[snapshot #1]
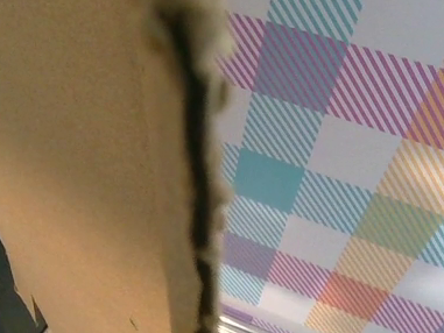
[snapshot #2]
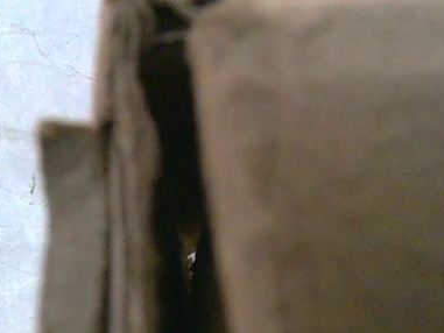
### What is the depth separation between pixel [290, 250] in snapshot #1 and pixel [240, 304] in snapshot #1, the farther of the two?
Approx. 14.7cm

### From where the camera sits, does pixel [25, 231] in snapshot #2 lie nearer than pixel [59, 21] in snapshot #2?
Yep

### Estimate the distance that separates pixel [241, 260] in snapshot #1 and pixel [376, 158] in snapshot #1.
Approx. 30.8cm

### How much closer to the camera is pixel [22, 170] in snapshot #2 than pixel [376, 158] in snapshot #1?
27.7cm

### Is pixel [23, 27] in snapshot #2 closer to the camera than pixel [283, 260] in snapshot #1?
Yep

